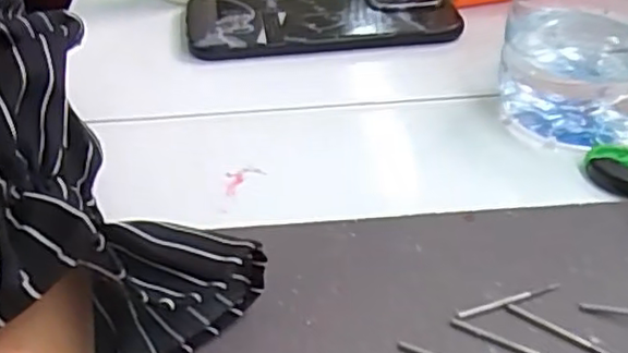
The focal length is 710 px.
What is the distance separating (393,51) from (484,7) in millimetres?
90

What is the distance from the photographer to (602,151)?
330 mm

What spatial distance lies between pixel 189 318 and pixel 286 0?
266 millimetres

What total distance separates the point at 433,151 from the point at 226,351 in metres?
0.155

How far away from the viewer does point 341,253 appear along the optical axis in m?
0.291

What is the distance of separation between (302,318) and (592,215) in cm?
13.5

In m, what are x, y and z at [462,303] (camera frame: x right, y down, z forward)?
(0.054, 0.046, 0.266)

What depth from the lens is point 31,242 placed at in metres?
0.205

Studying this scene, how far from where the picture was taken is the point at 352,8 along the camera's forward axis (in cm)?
45.6

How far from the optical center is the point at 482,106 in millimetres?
377

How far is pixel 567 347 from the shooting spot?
9.91 inches

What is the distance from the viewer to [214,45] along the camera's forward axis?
1.373 feet

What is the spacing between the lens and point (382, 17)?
44.2cm

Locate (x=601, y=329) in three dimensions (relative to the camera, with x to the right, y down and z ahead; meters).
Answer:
(0.102, 0.053, 0.258)

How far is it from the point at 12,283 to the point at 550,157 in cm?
25.2

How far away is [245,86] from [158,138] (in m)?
0.060

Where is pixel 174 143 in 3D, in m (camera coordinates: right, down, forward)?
(-0.071, -0.018, 0.367)

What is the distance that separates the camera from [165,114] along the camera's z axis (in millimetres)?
376
